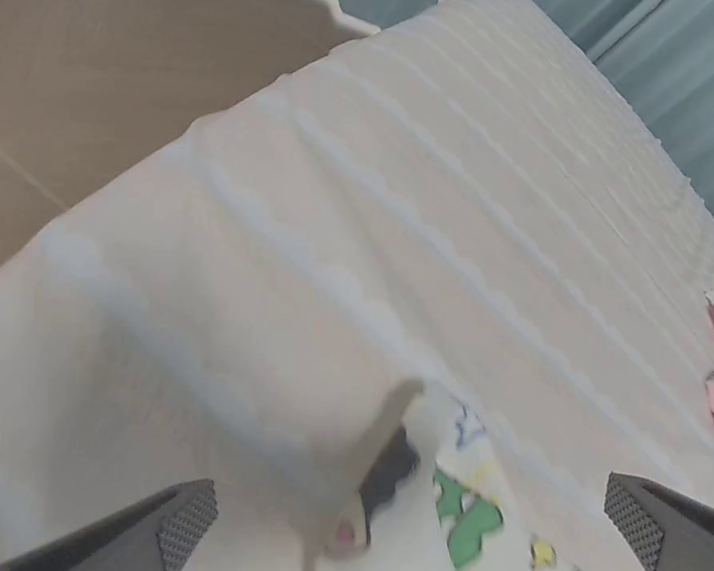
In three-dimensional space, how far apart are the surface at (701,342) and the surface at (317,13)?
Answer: 129.2 cm
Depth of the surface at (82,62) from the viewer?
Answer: 68.4 cm
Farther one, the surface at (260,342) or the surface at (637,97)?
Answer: The surface at (637,97)
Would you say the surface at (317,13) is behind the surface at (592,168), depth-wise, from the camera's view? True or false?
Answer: True
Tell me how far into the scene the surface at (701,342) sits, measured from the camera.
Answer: 41.8 cm
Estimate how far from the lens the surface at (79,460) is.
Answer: 12.0 cm
